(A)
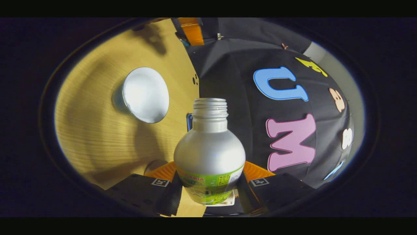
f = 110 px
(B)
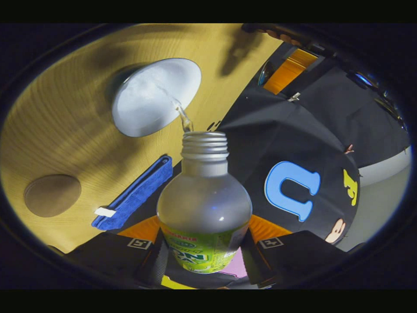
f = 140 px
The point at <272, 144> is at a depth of 23.7 in.
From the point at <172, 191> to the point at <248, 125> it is 25.5 in.
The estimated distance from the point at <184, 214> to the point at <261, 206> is 22.8 in.
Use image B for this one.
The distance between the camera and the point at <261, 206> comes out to 21.5 in.
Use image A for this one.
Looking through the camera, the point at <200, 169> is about 2.8 in away.
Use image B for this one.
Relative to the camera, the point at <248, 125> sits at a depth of 25.9 in.
